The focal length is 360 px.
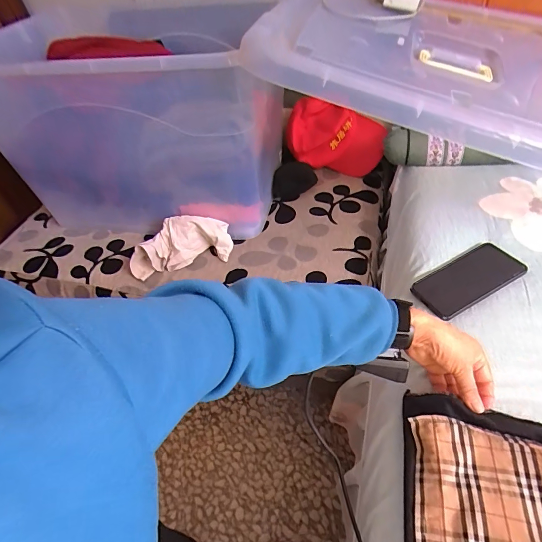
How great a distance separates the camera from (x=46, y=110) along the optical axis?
699 millimetres

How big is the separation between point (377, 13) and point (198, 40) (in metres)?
0.495

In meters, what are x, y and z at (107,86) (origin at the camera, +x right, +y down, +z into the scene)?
(-0.273, -0.309, 0.606)

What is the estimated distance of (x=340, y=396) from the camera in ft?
2.246

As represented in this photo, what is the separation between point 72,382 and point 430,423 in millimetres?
400

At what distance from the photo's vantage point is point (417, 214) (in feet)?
2.322

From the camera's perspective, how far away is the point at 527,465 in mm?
387

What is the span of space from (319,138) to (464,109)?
49.6 centimetres

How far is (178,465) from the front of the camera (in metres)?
0.917

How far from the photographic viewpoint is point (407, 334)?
16.58 inches

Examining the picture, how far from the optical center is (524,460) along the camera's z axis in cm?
39.0

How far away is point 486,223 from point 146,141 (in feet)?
2.120

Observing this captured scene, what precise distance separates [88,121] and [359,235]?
1.947 feet

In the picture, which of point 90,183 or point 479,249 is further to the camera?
point 90,183

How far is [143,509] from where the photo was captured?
205 mm

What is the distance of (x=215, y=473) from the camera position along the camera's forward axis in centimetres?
88.7

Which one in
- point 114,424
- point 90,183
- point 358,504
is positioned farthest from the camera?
point 90,183

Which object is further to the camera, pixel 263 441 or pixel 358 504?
pixel 263 441

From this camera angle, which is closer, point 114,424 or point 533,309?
point 114,424

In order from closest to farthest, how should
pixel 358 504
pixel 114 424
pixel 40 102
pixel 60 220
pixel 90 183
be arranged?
pixel 114 424
pixel 358 504
pixel 40 102
pixel 90 183
pixel 60 220

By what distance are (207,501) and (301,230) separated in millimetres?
672

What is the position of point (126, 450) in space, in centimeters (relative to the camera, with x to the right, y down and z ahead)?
(-7.8, 9.7, 19.5)

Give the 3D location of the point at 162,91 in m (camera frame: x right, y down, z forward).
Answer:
(-0.198, -0.328, 0.665)
